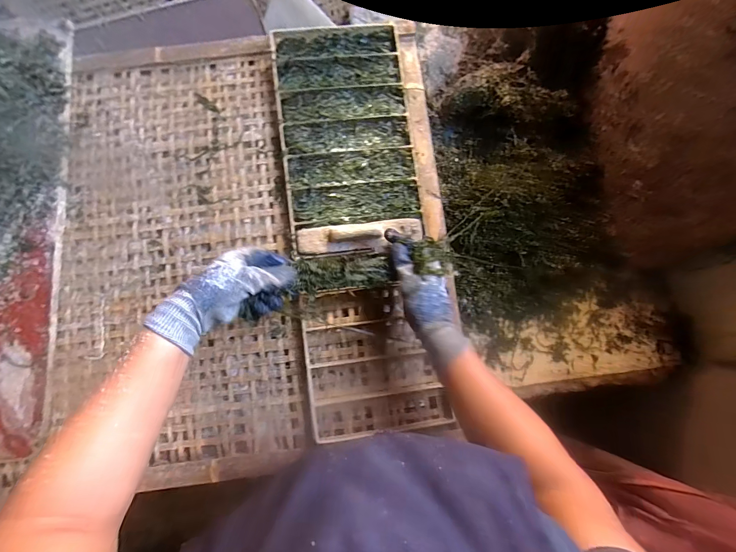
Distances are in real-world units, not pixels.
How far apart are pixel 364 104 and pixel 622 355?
67.7 centimetres

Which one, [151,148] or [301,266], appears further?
[151,148]

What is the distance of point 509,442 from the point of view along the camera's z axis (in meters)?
0.377

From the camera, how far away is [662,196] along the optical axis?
62.5 centimetres

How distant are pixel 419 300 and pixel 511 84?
0.660m

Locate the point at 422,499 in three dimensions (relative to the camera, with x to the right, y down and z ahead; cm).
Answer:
(3.9, 15.7, 23.6)

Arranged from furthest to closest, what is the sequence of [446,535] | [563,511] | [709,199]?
[709,199], [563,511], [446,535]

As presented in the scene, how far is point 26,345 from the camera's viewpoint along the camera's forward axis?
55.7 cm

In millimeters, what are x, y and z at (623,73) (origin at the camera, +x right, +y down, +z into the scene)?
(537, -426, 704)

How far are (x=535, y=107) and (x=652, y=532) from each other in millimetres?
866

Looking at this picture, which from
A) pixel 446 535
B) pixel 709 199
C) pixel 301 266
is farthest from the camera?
pixel 709 199

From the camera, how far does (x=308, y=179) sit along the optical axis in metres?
0.583

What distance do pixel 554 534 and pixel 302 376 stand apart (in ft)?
1.350

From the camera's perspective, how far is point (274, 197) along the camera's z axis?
1.963 ft

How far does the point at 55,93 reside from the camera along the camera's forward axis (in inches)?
24.03

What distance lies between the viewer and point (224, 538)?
23.7cm

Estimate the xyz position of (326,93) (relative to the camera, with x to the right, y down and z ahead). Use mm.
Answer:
(-75, -331, 609)

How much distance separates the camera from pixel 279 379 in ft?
1.869

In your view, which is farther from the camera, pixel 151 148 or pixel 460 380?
pixel 151 148

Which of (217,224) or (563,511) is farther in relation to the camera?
(217,224)

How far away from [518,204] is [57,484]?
0.764 metres

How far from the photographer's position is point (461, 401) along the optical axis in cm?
42.3

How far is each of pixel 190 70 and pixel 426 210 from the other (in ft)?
1.752
